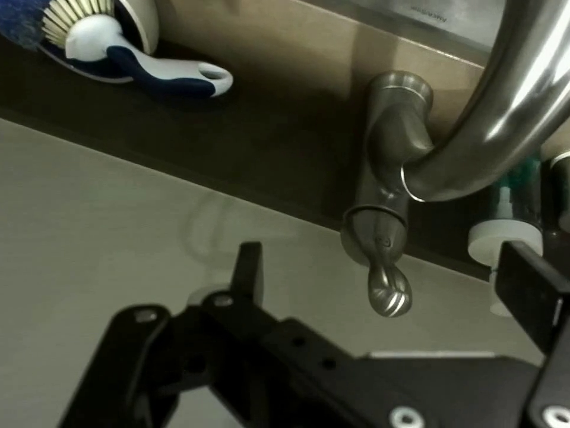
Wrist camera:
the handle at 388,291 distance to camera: 10 inches
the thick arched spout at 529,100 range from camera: 6 inches
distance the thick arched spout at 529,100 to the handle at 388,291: 5 inches
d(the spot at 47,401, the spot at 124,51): 11 inches
